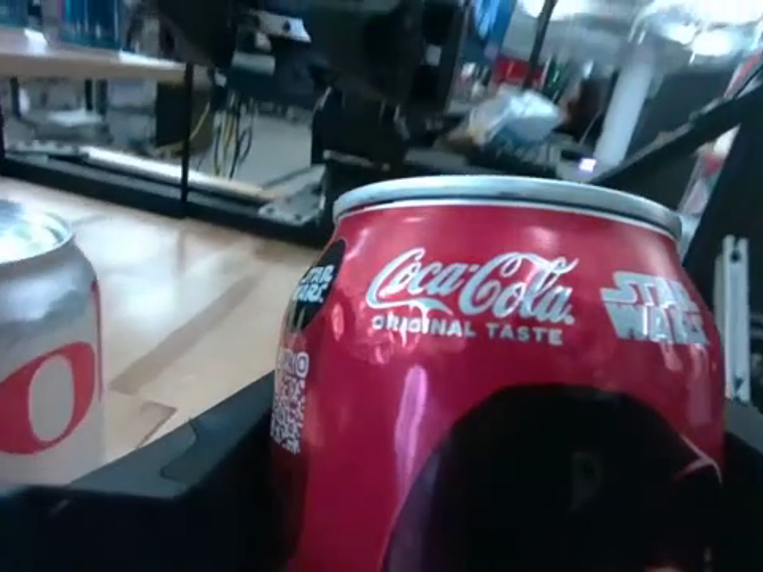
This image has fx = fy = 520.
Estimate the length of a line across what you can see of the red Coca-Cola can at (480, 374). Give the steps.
True size ≈ 6.2 cm
Edge pixels: (275, 374), (722, 374)
Size in the image = 722 − 275 = 447 px
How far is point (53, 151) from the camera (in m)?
0.570
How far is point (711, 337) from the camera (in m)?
0.069
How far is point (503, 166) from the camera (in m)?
0.877
